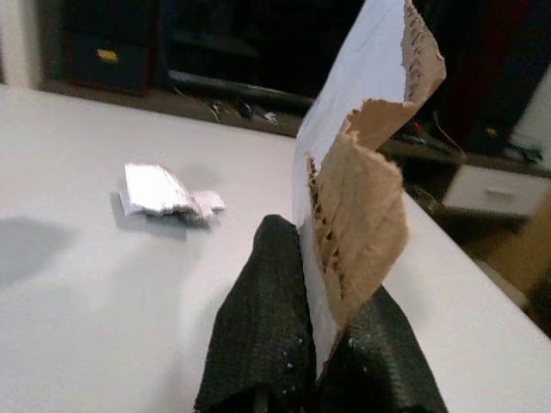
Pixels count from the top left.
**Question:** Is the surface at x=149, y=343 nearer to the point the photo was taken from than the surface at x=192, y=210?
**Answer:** yes

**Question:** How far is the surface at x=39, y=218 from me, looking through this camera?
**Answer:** approx. 27.3 cm

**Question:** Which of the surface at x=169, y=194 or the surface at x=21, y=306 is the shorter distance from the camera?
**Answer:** the surface at x=21, y=306

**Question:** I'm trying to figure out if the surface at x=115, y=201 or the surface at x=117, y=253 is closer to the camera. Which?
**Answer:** the surface at x=117, y=253

